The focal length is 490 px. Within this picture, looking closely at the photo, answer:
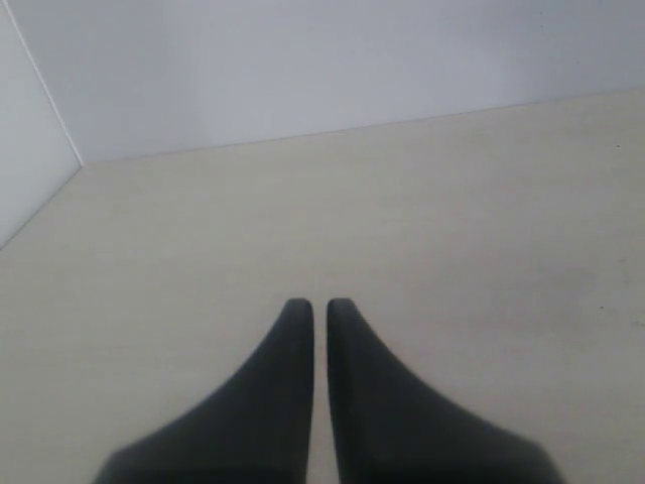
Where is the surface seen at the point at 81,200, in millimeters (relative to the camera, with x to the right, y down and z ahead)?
(-291, -24, 607)

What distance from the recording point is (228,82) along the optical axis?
0.610 m

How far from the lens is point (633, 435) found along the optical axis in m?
0.263

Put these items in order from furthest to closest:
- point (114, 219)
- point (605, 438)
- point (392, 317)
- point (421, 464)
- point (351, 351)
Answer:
1. point (114, 219)
2. point (392, 317)
3. point (605, 438)
4. point (351, 351)
5. point (421, 464)

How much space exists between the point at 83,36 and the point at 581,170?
56.1 cm

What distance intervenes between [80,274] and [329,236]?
23.9 cm

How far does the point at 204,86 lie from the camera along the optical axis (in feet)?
2.014

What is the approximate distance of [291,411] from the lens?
0.268ft

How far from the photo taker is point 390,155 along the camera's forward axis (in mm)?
571

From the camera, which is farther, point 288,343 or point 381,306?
point 381,306

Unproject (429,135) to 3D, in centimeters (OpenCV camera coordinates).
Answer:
(13.2, -10.1, 59.9)

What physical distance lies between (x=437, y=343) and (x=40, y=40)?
563 mm

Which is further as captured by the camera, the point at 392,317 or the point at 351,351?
the point at 392,317

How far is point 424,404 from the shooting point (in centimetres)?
6.8

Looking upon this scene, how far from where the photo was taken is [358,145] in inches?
23.94

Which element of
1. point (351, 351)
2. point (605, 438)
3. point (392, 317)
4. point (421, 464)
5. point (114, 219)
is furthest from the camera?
point (114, 219)

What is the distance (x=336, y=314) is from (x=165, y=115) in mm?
593

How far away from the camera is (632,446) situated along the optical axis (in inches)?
10.16

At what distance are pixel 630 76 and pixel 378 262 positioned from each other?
417mm

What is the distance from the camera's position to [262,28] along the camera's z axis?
568mm

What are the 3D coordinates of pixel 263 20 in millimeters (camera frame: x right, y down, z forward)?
(-64, -224, 562)

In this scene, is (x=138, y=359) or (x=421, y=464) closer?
(x=421, y=464)

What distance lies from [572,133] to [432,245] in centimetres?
24.5
